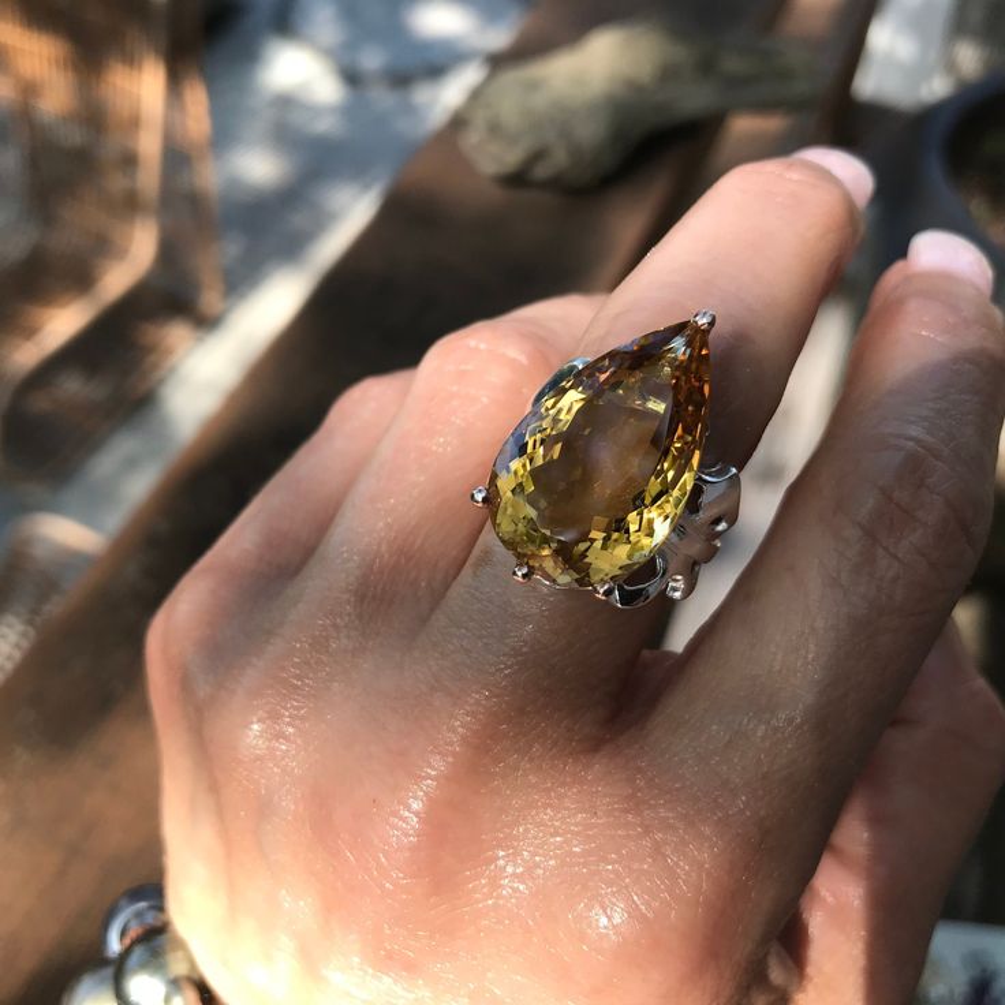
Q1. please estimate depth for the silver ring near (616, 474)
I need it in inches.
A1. 5.9 inches

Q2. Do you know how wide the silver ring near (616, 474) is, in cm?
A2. 2.2 centimeters

